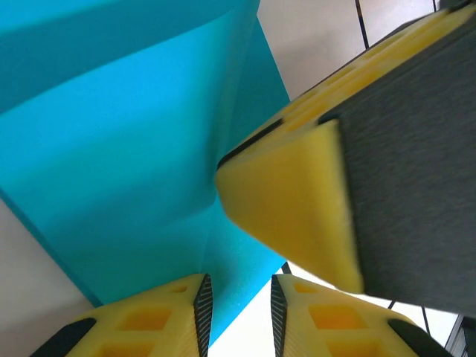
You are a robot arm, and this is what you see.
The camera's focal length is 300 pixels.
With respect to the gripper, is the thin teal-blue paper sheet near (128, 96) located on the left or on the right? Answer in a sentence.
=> Relative to my fingers, the thin teal-blue paper sheet is on my left.
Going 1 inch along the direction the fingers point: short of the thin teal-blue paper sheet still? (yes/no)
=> No.
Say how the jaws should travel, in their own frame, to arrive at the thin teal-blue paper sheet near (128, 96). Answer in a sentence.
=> In the gripper frame, the offset from the fingertips to the thin teal-blue paper sheet near (128, 96) is 1.2 inches left, 2.3 inches up and 0.5 inches forward.
